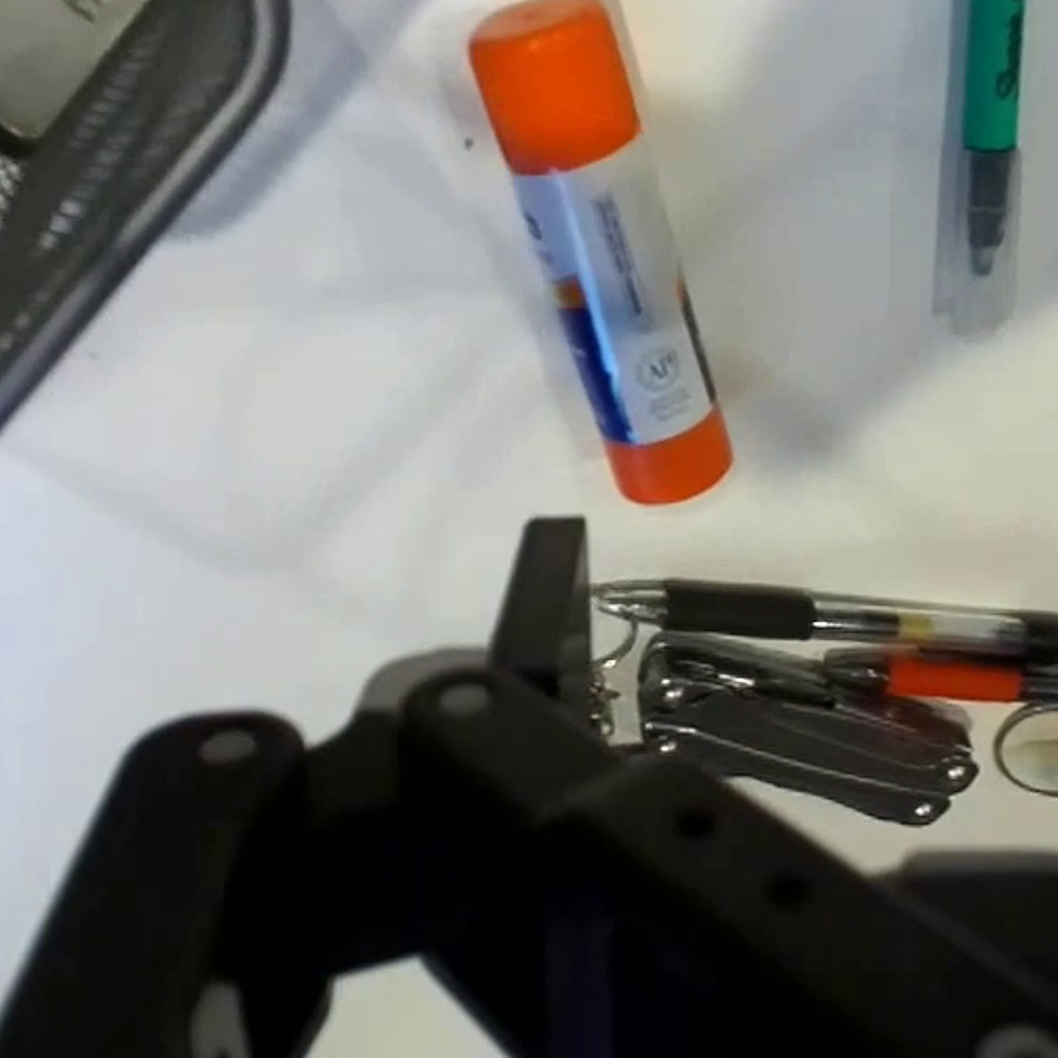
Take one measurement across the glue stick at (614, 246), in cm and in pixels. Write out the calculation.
Real span ≈ 2.6 cm
Edges: (542, 271), (668, 229)
Span in the image = √((668 - 542)² + (271 - 229)²) = 133 px
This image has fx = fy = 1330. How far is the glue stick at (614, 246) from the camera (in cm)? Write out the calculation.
Depth = focal length · real span / span in the image = 1330 · 2.6 / 133 = 26.0 cm
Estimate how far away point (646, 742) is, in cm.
33.1
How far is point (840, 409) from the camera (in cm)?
31.1
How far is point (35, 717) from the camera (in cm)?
31.4
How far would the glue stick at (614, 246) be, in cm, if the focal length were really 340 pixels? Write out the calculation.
Depth = focal length · real span / span in the image = 340 · 2.6 / 133 = 6.6 cm
